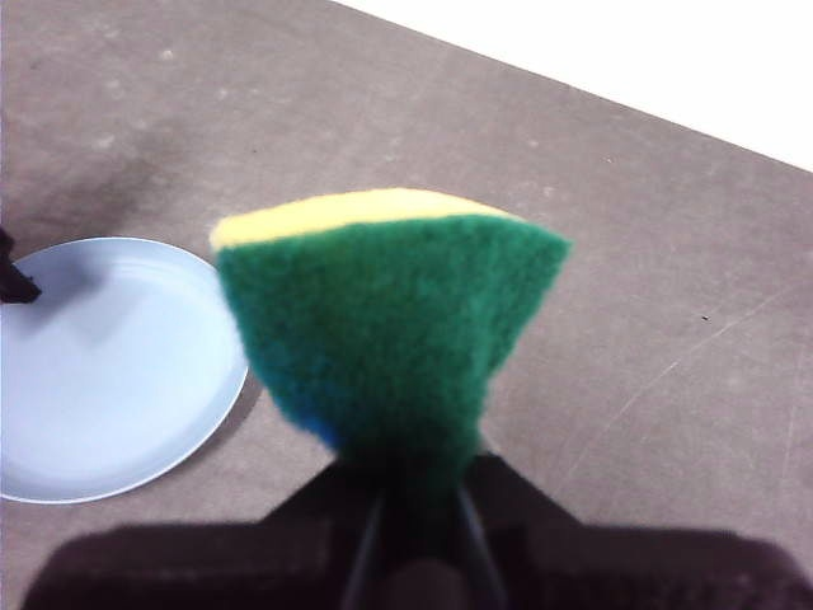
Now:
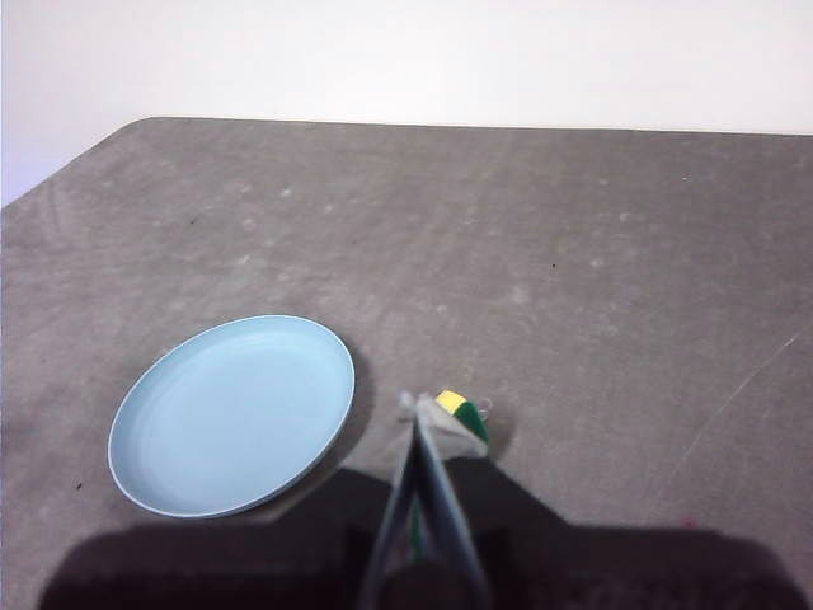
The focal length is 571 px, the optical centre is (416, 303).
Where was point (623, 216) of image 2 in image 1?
[547, 191]
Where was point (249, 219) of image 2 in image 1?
[115, 81]
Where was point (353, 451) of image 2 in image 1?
[240, 428]
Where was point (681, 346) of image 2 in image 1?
[582, 353]
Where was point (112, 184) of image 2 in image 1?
out of view
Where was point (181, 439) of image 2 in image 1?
[19, 388]
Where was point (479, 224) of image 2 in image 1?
[402, 163]
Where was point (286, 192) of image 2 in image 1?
[167, 54]
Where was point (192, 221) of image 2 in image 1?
[34, 65]
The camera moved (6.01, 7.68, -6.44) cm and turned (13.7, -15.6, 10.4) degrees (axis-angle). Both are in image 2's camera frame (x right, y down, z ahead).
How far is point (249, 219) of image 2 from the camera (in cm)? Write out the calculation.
Same point in image 1: (115, 81)
Lens distortion: small
Without the rotation = (115, 81) rotated by (-13.7, 15.6, -10.4) degrees = (284, 277)
Parallax in y = 277 - 219 = 58 px
Pixels from centre = 277 - 303 = -26 px
Depth = (focal length * move down - pixels from centre * move ahead) / parallax = (571 * 7.68 - (-26) * (-6.44)) / 58 = (4385.28 - 167.44) / 58 = 4217.84 / 58 = 72.7 cm
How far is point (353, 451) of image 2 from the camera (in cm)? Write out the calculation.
Same point in image 1: (240, 428)
Lens distortion: small
Without the rotation = (240, 428) rotated by (-13.7, 15.6, -10.4) degrees = (432, 591)
Parallax in y = 591 - 451 = 140 px
Pixels from centre = 591 - 303 = 288 px
Depth = (focal length * move down - pixels from centre * move ahead) / parallax = (571 * 7.68 - 288 * (-6.44)) / 140 = (4385.28 - (-1854.72)) / 140 = 6240 / 140 = 44.6 cm
